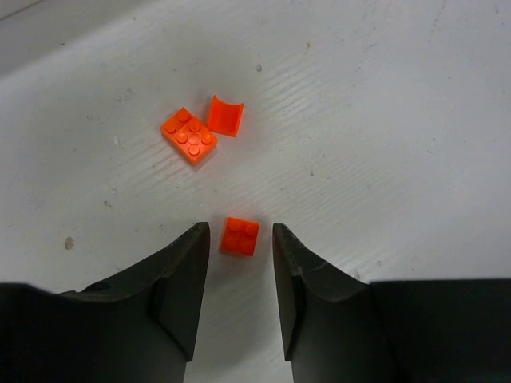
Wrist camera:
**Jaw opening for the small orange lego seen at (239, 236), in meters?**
~0.016 m

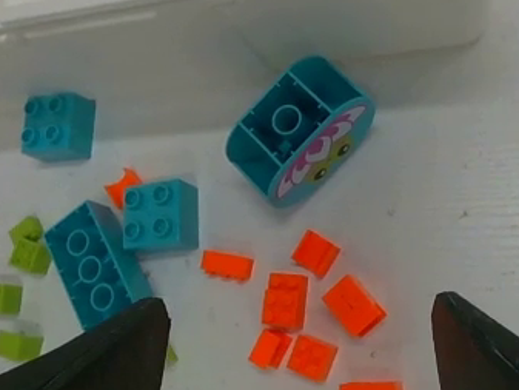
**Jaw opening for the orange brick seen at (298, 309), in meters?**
~0.019 m

